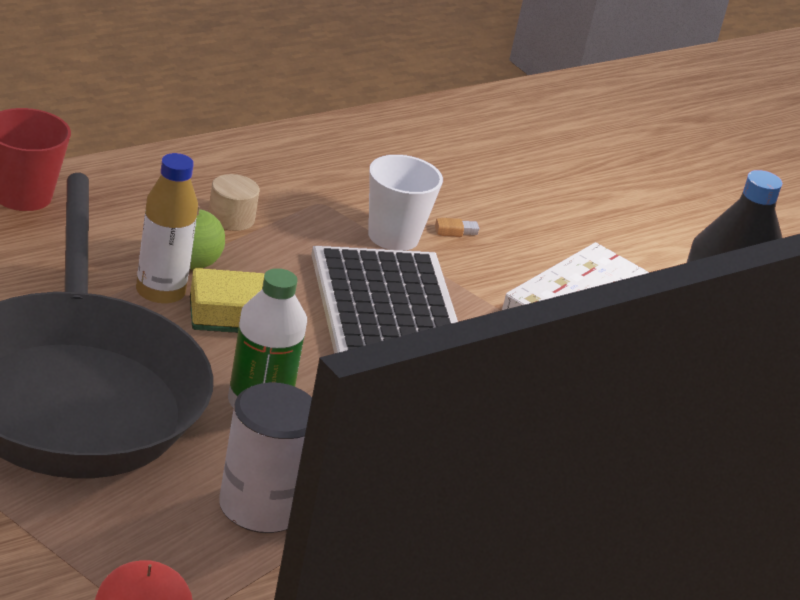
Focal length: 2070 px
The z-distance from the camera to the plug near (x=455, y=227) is 2.19 m.
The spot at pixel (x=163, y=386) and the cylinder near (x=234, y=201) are 0.29 m apart.
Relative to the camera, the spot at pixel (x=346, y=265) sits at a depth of 2.09 m.
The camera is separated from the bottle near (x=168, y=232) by 1.96 m.
